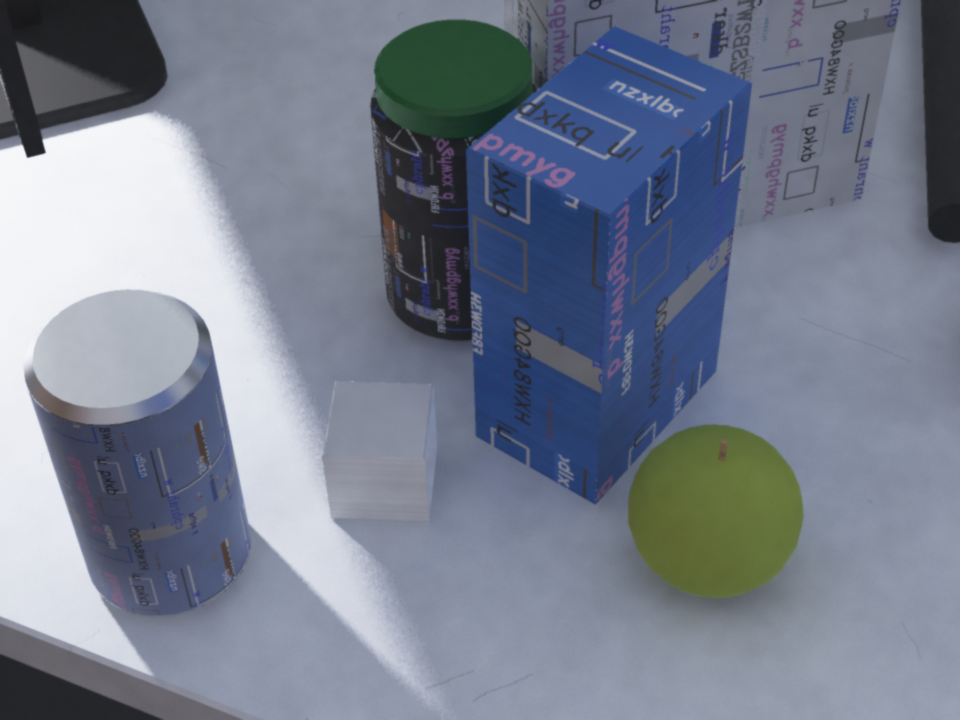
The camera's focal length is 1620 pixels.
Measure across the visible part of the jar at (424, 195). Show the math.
Actual size ≈ 13.9 cm
Endpoints: (394, 312), (470, 20)
Apparent size = √((470 - 394)² + (312 - 20)²) = 302 px
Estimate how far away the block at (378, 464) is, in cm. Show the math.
Actual size ≈ 5.6 cm
Endpoints: (377, 519), (382, 383)
Apparent size = √((382 - 377)² + (519 - 383)²) = 136 px
Depth = focal length · actual size / apparent size = 1620 · 5.6 / 136 = 66.7 cm
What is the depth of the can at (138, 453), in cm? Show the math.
Actual size ≈ 6.3 cm
Endpoints: (55, 472), (229, 433)
Apparent size = √((229 - 55)² + (472 - 433)²) = 178 px
Depth = focal length · actual size / apparent size = 1620 · 6.3 / 178 = 57.3 cm
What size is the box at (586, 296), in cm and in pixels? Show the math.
Actual size ≈ 18.7 cm
Endpoints: (563, 486), (620, 29)
Apparent size = √((620 - 563)² + (486 - 29)²) = 461 px
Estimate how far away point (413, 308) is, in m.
0.72
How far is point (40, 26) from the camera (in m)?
0.90
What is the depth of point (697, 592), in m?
0.62
